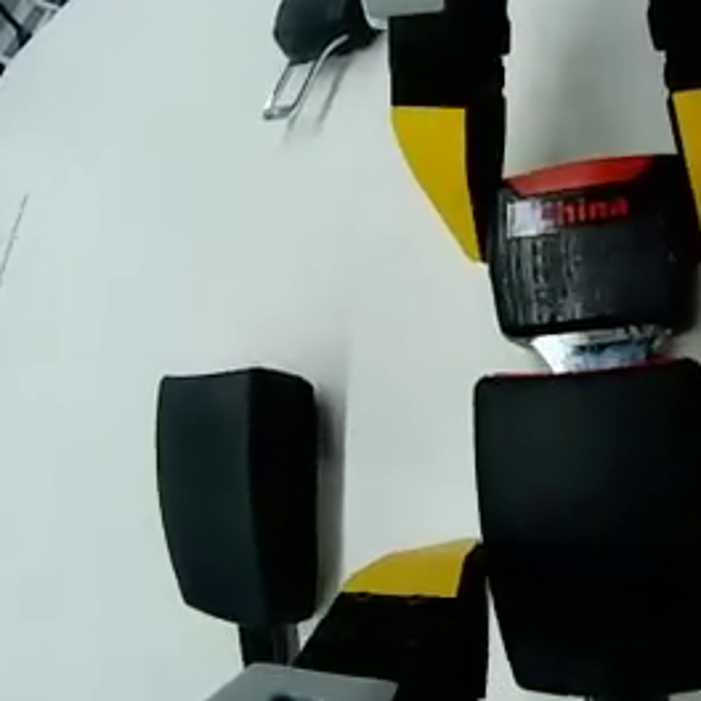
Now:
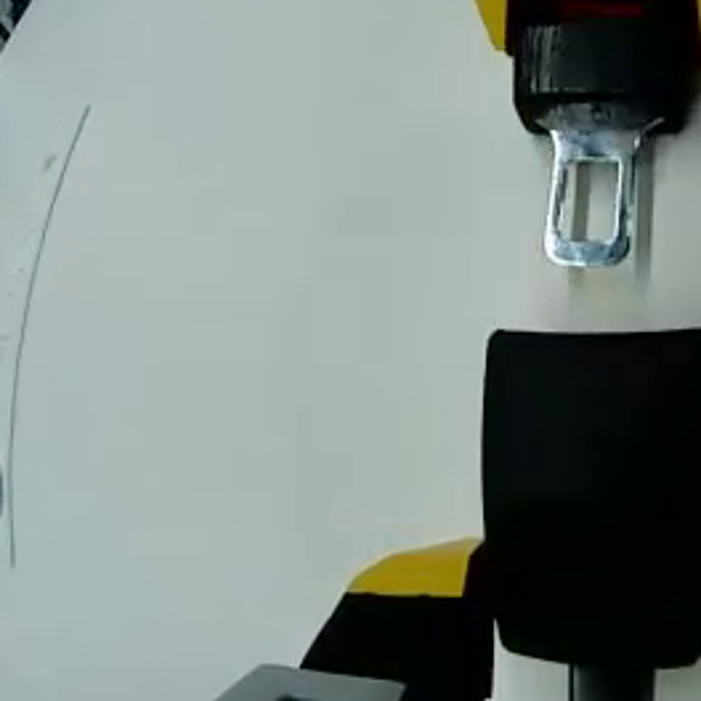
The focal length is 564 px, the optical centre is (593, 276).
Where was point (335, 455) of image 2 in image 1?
[127, 440]
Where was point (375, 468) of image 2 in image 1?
[145, 449]
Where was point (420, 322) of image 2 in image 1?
[173, 341]
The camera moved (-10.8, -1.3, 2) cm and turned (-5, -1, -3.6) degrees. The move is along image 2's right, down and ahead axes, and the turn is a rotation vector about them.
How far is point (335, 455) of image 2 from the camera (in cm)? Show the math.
Match in image 1: (127, 440)
Lens distortion: too large to triangulate
Estimated depth ≈ 14.4 cm
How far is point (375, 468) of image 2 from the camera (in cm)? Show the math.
Match in image 1: (145, 449)
Lens distortion: too large to triangulate
Estimated depth ≈ 14.2 cm
